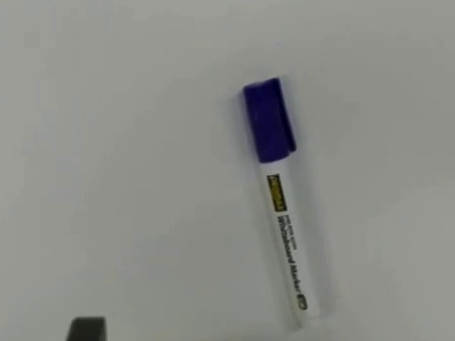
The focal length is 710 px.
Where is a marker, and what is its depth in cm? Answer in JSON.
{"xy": [262, 95], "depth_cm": 34.1}
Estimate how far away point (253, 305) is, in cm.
38.8
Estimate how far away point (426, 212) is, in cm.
37.7
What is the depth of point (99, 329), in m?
0.153
